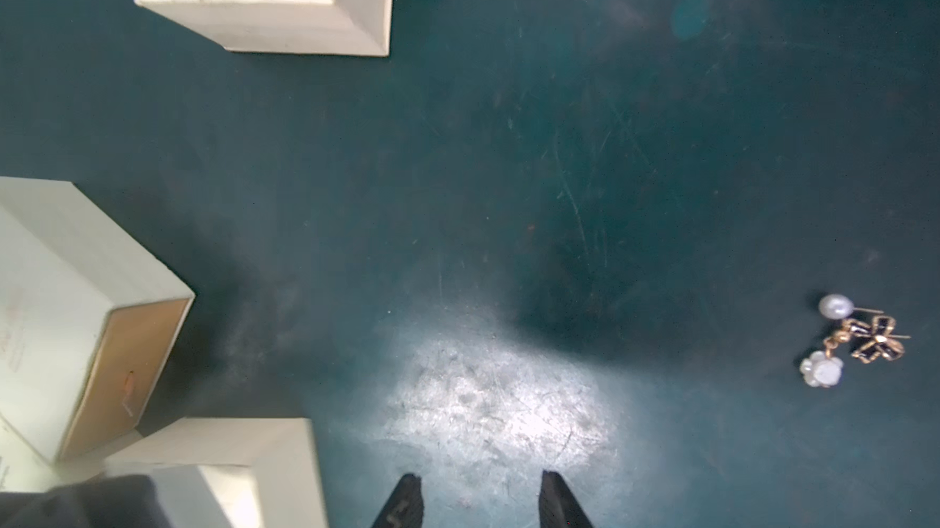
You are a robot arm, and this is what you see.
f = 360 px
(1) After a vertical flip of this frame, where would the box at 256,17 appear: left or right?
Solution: Left.
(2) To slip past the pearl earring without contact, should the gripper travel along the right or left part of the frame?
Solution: Left.
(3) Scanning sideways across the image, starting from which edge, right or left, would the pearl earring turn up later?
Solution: Left.
